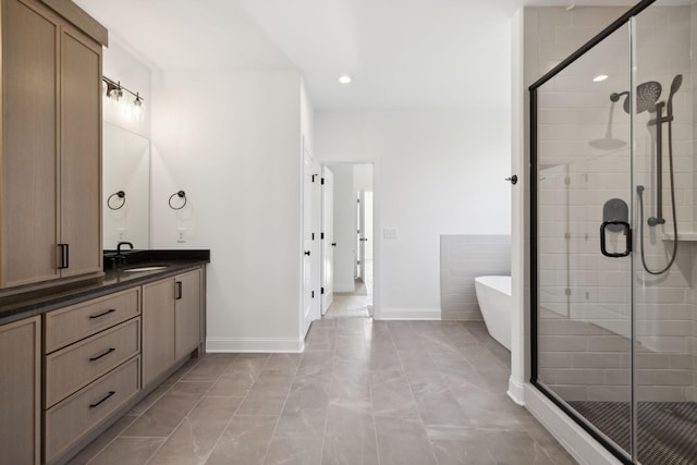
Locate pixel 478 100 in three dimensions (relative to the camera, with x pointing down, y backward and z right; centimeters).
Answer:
(-150, -388, 148)

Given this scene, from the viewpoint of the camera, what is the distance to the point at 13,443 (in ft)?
4.25

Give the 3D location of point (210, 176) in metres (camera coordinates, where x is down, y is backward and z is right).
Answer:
(-0.51, -3.12, -1.26)

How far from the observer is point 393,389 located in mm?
2359

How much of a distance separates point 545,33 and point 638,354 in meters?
1.94

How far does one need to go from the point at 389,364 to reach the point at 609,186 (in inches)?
77.2

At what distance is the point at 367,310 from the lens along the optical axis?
15.2 ft

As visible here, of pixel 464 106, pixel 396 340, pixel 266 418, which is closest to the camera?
pixel 266 418

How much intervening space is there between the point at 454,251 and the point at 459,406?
7.49 feet

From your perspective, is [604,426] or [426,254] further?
[426,254]

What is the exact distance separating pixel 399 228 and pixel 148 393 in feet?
9.69

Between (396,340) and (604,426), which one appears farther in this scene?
(396,340)

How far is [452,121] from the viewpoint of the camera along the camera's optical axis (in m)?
4.18

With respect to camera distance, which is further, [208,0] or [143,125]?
[143,125]

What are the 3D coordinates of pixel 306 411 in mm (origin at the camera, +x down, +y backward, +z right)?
(1092, -2084, -256)

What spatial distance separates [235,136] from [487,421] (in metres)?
2.92

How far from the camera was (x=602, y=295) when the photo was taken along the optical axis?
1.80 m

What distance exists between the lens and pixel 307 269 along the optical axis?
3.65 metres

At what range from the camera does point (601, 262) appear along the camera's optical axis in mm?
1781

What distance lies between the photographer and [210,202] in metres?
3.12

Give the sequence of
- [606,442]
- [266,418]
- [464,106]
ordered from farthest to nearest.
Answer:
[464,106] → [266,418] → [606,442]

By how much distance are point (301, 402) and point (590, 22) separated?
3045 millimetres

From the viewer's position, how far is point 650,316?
1664 mm
